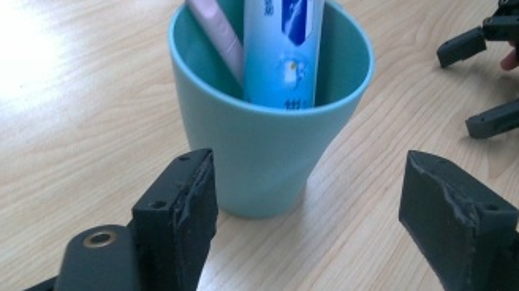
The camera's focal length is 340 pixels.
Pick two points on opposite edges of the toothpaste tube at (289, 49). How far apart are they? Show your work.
Physical size: about 3.3 cm
Endpoints: (244, 49), (318, 49)
Apparent size = 318 - 244 = 74 px
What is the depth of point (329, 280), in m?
0.197
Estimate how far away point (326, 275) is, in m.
0.198
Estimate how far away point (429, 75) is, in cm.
32.0
